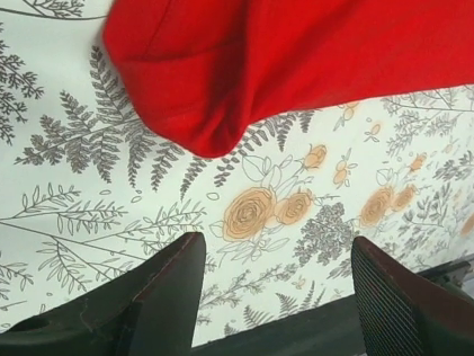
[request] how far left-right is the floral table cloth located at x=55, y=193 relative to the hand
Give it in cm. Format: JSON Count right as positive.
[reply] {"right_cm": -9.3}
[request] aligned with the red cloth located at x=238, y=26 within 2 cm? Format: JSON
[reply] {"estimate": false}
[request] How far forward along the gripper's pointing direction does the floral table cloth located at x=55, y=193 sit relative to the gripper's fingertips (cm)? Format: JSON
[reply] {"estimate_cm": 3.6}
